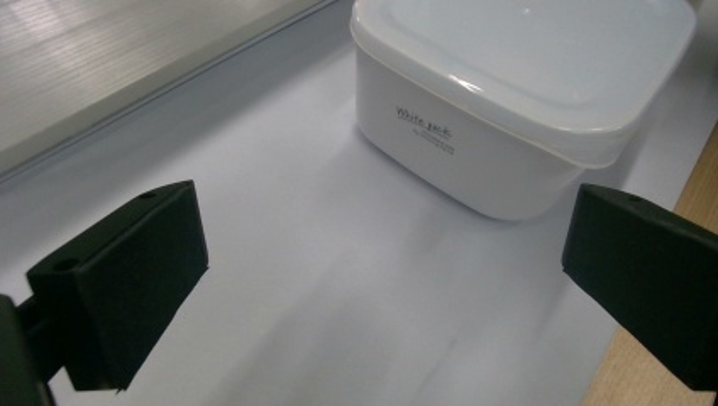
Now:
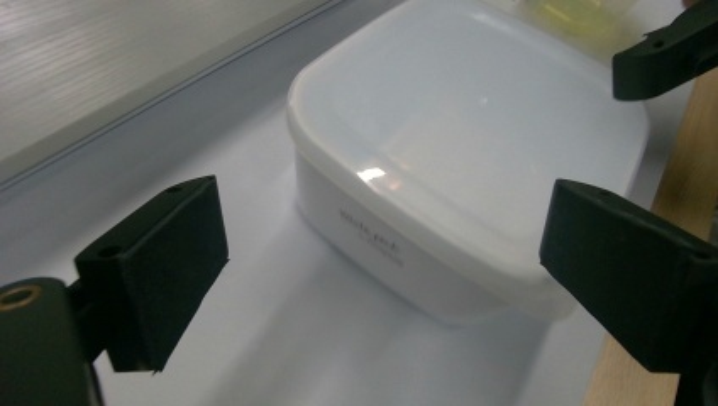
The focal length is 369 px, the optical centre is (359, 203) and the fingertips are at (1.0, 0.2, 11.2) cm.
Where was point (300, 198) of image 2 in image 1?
[358, 115]
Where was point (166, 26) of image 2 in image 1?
out of view
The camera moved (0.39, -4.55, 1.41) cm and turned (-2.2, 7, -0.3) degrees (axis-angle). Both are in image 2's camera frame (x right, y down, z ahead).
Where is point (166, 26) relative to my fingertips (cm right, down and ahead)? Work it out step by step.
In image 1: out of view, so can't triangulate
Depth ≈ 20.5 cm
Right of the camera ≈ -10.8 cm
Down from the camera ≈ -10.0 cm
Offset = (right, down, depth) - fingertips = (-10.8, -10.0, 20.5) - (1.0, 0.2, 11.2) = (-11.8, -10.2, 9.3) cm
If I closed now, would that point be between the fingertips? no
